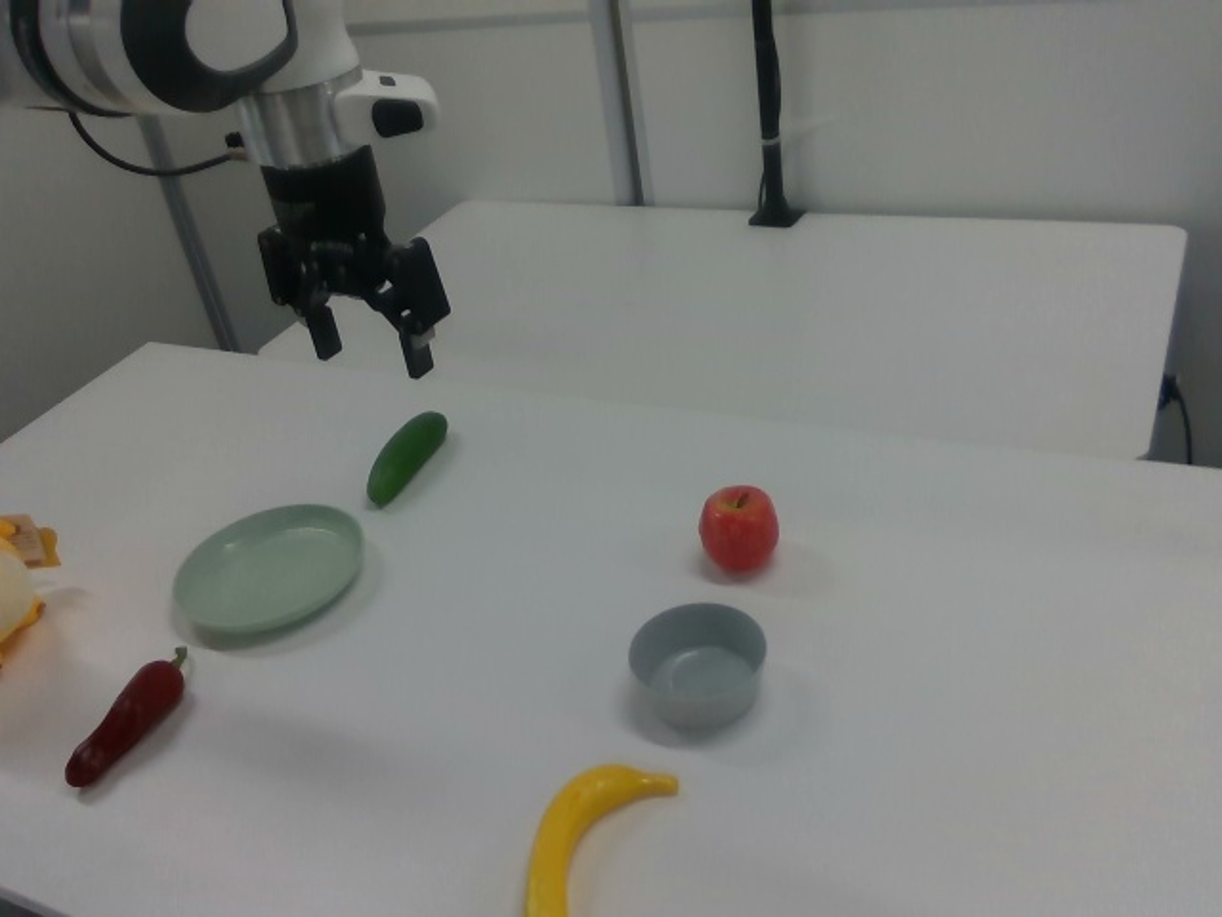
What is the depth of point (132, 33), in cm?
61.8
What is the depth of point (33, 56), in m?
0.662
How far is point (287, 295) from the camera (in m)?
0.869
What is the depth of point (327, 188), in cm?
76.2
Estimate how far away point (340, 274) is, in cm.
80.9
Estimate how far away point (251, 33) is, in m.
0.656
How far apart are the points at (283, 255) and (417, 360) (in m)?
0.127
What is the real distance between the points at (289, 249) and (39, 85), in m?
0.205
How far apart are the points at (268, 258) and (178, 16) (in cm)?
24.9
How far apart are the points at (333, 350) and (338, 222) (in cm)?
14.5
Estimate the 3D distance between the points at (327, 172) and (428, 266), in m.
0.090
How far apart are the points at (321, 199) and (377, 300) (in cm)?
8.0
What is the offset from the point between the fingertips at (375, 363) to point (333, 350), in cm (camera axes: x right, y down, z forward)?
-3.7, -1.2, 2.1
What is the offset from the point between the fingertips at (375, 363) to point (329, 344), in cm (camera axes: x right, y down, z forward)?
-3.9, -1.6, 1.6
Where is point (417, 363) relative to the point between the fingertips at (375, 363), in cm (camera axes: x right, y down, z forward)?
3.8, 0.3, -3.6
